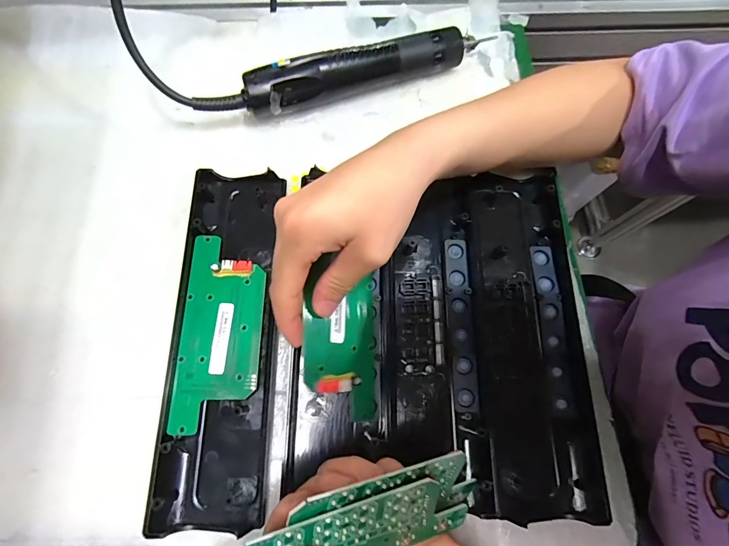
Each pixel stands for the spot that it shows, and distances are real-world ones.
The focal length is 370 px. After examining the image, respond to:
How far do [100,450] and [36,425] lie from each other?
5.0 cm

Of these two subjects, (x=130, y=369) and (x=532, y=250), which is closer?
(x=130, y=369)

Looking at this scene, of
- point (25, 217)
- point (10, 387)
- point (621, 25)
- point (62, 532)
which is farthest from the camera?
point (621, 25)

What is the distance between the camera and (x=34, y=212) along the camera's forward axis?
0.29m

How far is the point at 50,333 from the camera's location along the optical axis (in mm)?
271

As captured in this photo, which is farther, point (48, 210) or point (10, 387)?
point (48, 210)

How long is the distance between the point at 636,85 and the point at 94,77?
439 millimetres

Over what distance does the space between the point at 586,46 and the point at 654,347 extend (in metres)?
0.37

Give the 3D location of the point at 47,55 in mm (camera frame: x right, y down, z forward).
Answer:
(-286, -196, 335)

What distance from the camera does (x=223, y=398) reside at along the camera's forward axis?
0.25m

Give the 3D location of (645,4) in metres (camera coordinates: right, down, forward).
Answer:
(0.298, -0.285, 0.393)

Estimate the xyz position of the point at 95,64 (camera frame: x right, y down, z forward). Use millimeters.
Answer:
(-242, -187, 332)

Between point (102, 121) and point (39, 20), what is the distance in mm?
125

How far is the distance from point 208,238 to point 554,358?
0.27 meters

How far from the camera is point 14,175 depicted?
29.5 centimetres

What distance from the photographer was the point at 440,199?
0.995ft

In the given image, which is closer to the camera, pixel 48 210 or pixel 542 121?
pixel 542 121

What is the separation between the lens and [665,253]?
113.9 centimetres

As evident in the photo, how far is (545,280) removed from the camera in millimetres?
287

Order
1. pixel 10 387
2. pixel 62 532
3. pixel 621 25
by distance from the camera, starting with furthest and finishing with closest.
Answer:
1. pixel 621 25
2. pixel 10 387
3. pixel 62 532

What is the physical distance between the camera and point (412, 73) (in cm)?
33.5

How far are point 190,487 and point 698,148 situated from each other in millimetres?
388

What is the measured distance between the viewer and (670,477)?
0.23 meters
